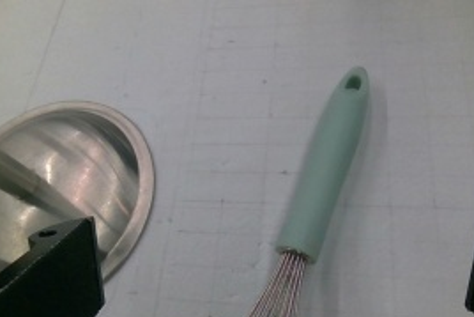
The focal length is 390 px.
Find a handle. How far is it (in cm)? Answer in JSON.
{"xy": [338, 130], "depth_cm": 21.0}
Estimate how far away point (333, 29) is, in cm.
26.3
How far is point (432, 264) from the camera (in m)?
0.197
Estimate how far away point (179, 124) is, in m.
0.253
